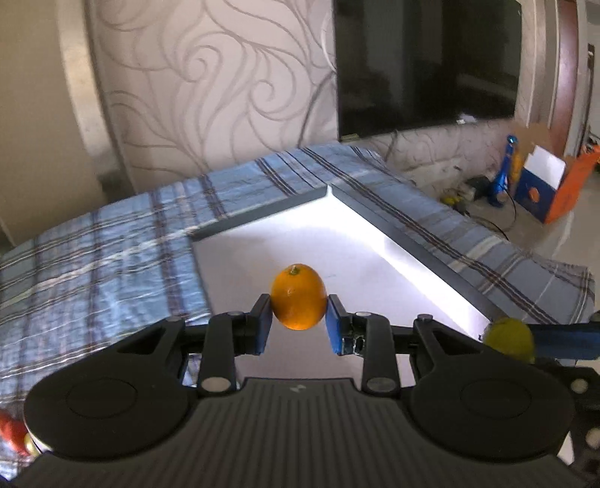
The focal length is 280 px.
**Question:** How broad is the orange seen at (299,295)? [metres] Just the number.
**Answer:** 0.027

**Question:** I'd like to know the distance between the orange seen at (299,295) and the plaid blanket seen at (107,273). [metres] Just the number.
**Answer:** 0.285

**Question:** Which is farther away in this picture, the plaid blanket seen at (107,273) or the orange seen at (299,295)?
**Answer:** plaid blanket

